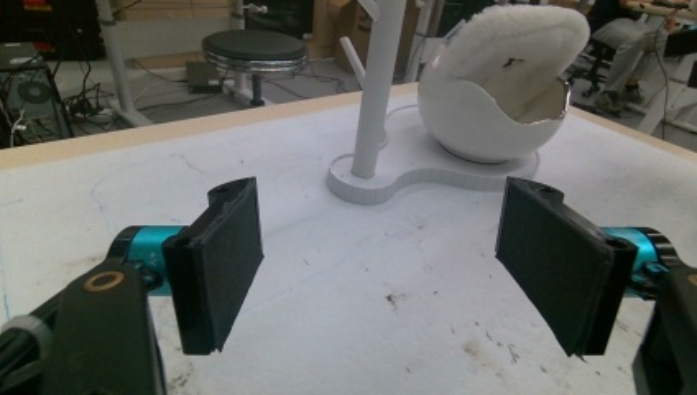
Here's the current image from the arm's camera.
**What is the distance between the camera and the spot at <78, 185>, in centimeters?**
Approx. 26.4 centimeters

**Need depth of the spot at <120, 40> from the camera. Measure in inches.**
Approx. 58.2 inches

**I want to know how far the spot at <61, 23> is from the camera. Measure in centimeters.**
Approx. 202.4 centimeters

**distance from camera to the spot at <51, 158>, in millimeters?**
Approx. 287 millimeters

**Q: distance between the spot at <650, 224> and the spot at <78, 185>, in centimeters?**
Approx. 48.1 centimeters

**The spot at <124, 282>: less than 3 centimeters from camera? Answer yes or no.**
No

